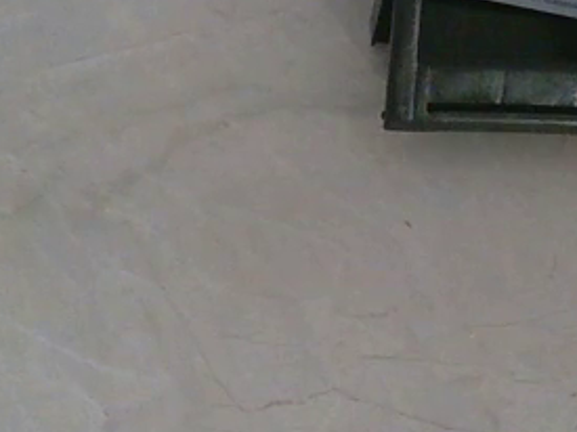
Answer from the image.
Prompt: dist the spot at pixel (223,30) to the spot at pixel (317,263)?
A: 18.9 centimeters
B: 32.2 centimeters
C: 11.1 centimeters
Response: C: 11.1 centimeters

Prompt: Looking at this photo, what's the depth of the spot at pixel (152,389)?
A: 111.2 centimeters
B: 46.6 centimeters
C: 30.2 centimeters
D: 72.0 centimeters
Response: C: 30.2 centimeters

Prompt: How far is the spot at pixel (456,179) from where the picture was taken?
A: 19.6 centimeters
B: 33.7 centimeters
Response: B: 33.7 centimeters

